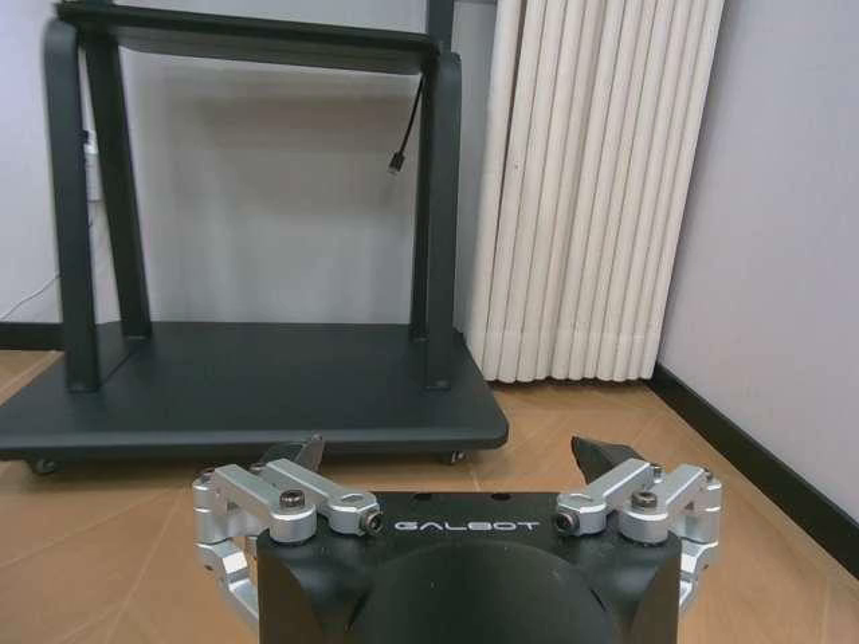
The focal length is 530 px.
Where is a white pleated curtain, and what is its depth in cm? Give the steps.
Pixel: (591, 188)
Edge pixels: (482, 180), (687, 197)
Size in pixels = √((687 - 482)² + (197 - 180)²) = 206 px
True size ≈ 36.9 cm
Distance from the camera = focal length × true size / size in pixels = 530 × 36.9 / 206 = 94.9 cm
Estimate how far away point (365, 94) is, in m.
0.967
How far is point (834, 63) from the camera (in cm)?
68.1
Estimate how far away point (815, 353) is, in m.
0.708
